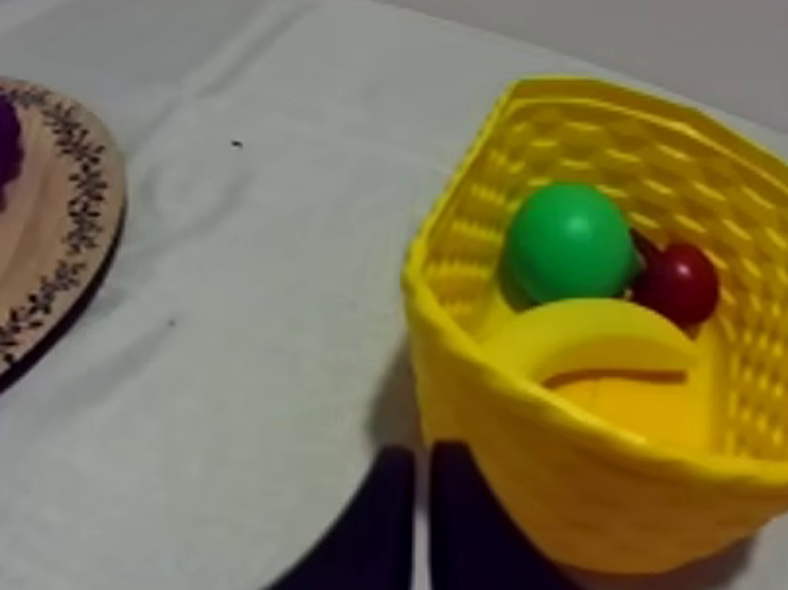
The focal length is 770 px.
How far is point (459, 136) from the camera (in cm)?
49.5
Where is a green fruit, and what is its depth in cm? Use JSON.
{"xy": [567, 242], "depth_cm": 35.7}
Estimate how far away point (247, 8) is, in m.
0.57
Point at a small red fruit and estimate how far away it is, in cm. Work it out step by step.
Location: (677, 285)
Edges: (647, 264), (716, 302)
Apparent span = √((716 − 647)² + (302 − 264)²) = 79 px
Real span ≈ 4.1 cm
Depth = focal length × real span / apparent span = 770 × 4.1 / 79 = 40.0 cm
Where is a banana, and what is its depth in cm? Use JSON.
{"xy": [616, 340], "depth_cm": 35.4}
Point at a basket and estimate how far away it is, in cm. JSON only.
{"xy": [638, 492], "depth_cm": 22.7}
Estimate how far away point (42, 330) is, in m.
0.30
